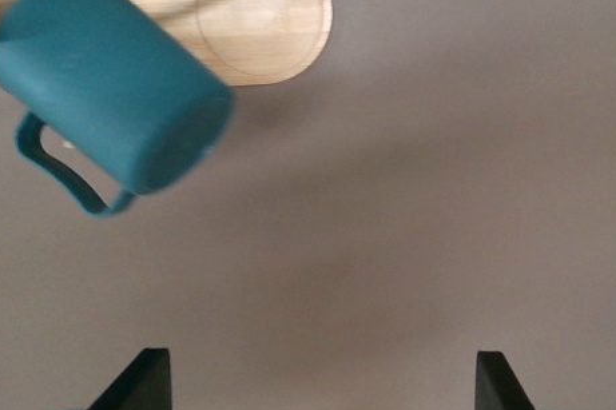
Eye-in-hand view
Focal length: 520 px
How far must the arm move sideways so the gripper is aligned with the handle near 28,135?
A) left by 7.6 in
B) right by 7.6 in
A
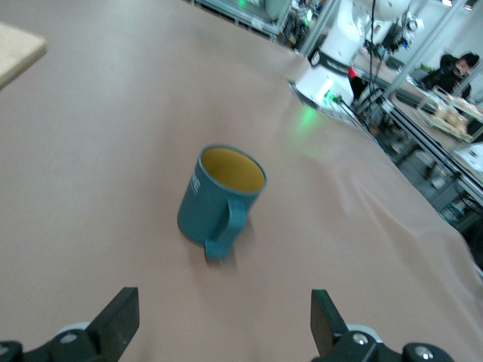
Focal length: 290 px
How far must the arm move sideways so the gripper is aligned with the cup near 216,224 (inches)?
Left by 0.7 in.
